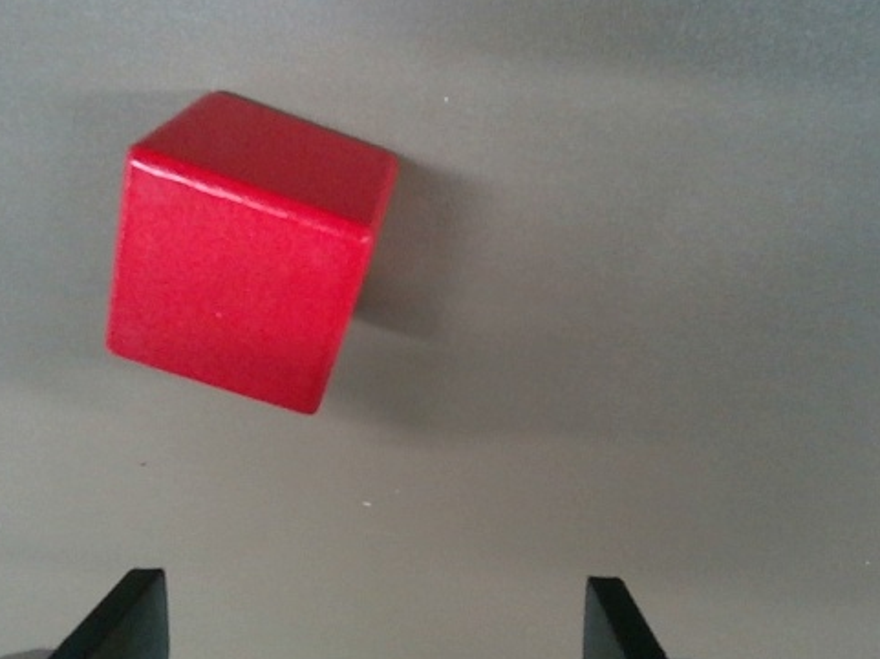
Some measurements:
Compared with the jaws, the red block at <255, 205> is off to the left.
